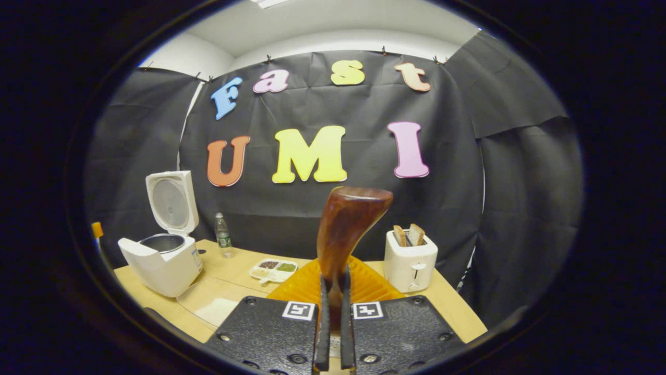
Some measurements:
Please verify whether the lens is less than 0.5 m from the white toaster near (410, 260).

Yes

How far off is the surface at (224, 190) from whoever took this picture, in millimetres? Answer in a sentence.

The distance from the camera to the surface at (224, 190) is 765 mm.

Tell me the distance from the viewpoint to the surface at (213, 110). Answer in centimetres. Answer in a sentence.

Looking through the camera, the surface at (213, 110) is about 78 cm away.

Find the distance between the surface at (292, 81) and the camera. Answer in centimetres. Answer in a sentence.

Relative to the camera, the surface at (292, 81) sits at a depth of 80 cm.

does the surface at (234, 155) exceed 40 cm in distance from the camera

Yes

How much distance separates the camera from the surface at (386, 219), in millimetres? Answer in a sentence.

The distance from the camera to the surface at (386, 219) is 707 mm.

